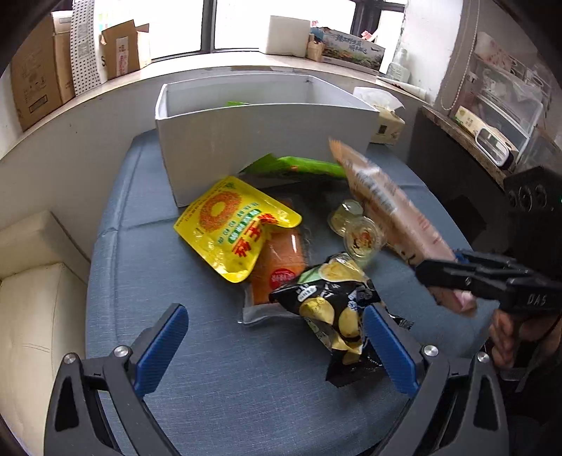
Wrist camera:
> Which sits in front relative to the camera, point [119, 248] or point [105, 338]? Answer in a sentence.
Point [105, 338] is closer to the camera.
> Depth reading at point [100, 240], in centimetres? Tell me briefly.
About 20.7cm from the camera.
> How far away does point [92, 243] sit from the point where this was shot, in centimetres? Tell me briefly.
Approximately 55.7cm.
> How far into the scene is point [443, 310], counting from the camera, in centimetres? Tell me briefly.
Roughly 20.1cm from the viewpoint.
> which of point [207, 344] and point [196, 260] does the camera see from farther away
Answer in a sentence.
It's point [196, 260].
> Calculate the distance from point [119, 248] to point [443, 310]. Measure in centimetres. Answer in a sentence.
That's roughly 40.1cm.
